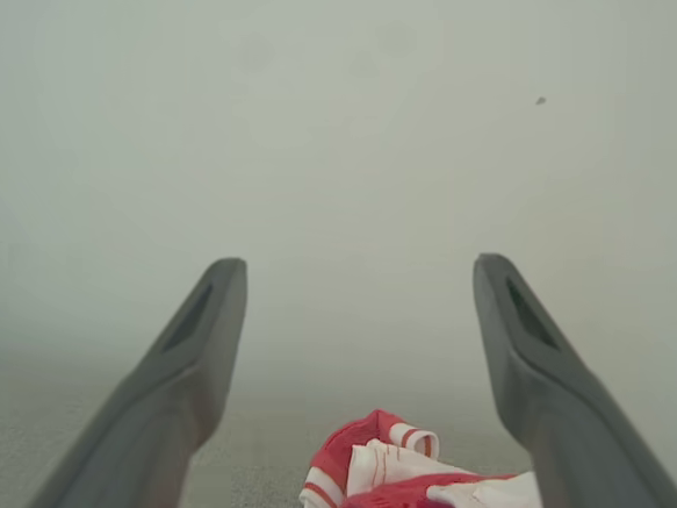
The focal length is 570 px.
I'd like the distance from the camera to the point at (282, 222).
45.4 cm.
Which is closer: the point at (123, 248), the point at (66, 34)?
The point at (66, 34).
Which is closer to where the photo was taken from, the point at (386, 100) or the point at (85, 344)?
The point at (386, 100).
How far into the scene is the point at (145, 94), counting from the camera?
41.6 cm.
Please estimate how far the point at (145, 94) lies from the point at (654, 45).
36.3 cm.
